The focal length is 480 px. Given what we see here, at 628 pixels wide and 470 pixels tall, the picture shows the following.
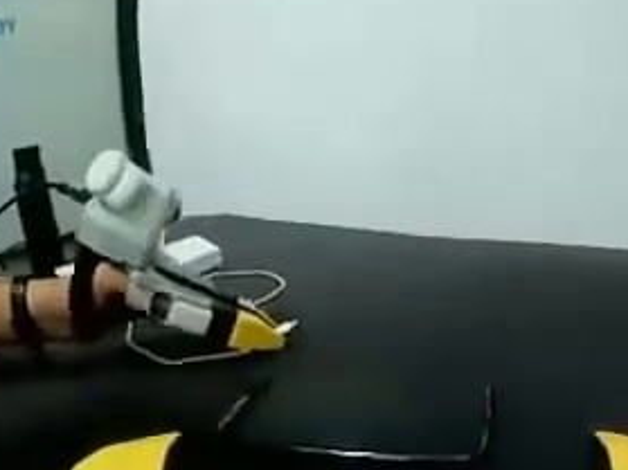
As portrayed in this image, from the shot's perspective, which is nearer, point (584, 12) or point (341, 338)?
point (341, 338)

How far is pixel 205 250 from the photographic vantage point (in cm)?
63.9

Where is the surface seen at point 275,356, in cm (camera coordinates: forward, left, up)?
(37.3, 3.2, -9.7)

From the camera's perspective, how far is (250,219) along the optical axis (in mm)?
961

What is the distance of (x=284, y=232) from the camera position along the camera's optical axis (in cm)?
80.6

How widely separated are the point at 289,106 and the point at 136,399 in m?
0.607

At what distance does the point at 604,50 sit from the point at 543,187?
19.3cm

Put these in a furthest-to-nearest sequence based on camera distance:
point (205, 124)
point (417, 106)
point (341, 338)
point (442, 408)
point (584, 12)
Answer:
point (205, 124) → point (417, 106) → point (584, 12) → point (341, 338) → point (442, 408)

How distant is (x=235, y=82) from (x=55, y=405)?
2.376ft

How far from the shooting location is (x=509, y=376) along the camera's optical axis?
28.7 centimetres

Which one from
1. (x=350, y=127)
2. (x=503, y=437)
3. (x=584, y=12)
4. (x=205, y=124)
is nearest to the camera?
(x=503, y=437)

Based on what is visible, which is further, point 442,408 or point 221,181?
point 221,181

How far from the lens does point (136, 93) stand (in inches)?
45.87

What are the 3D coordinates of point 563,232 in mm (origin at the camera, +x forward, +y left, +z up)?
(546, -315, 1)

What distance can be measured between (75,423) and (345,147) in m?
0.582

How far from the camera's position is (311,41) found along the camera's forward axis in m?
0.746

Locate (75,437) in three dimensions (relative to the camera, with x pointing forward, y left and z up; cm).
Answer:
(27.7, 16.9, -13.7)

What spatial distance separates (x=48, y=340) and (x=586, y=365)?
0.430 meters

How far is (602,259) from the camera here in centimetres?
46.1

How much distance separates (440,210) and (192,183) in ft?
2.073

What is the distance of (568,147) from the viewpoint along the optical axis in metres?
0.513

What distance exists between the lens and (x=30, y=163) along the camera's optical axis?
68.2 cm

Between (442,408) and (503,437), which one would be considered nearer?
(503,437)
